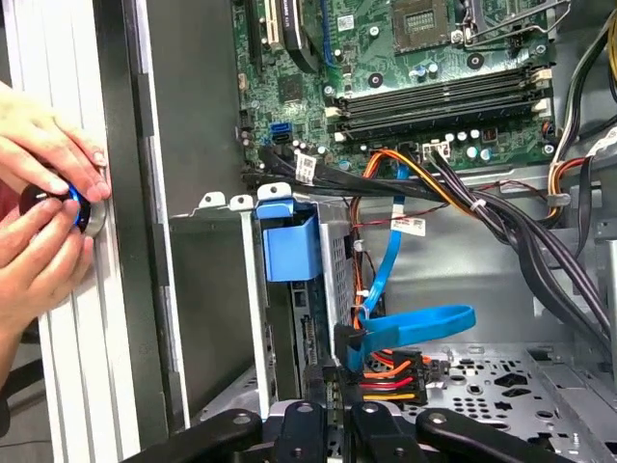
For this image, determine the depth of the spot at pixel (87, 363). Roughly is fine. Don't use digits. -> Forty-three centimetres
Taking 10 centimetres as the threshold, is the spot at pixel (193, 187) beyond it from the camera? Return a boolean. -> True
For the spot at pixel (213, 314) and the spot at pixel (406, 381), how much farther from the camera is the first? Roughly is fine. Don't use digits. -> Nine centimetres
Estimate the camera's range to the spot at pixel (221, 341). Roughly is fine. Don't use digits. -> Twenty-seven centimetres
